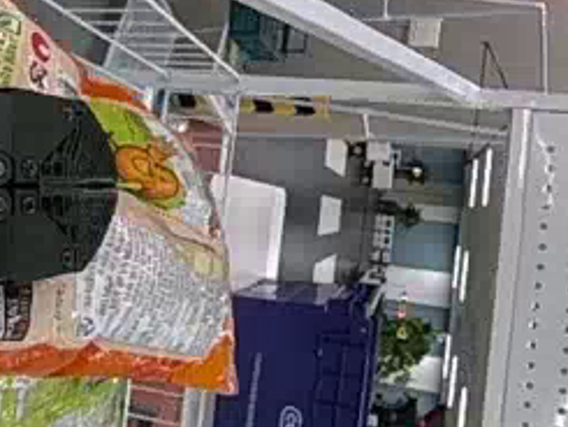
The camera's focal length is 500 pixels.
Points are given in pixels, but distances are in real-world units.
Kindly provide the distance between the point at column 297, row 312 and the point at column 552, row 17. 1.7m
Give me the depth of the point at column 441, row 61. 2.0m
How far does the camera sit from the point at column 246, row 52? 1.9m
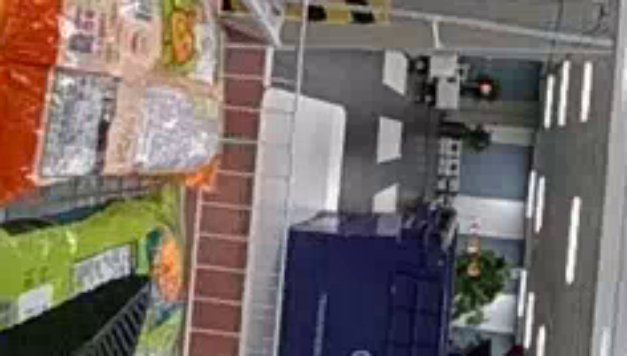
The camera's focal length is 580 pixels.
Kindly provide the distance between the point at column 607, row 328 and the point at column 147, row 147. 0.4m
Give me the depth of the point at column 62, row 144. 0.3m
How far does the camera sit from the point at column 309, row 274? 1.2m
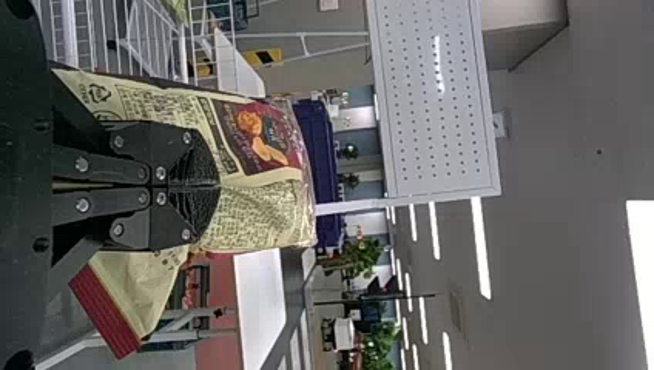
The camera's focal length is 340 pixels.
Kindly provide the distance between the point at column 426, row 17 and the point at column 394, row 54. 0.1m
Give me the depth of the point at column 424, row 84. 0.6m
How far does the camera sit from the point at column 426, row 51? 0.6m
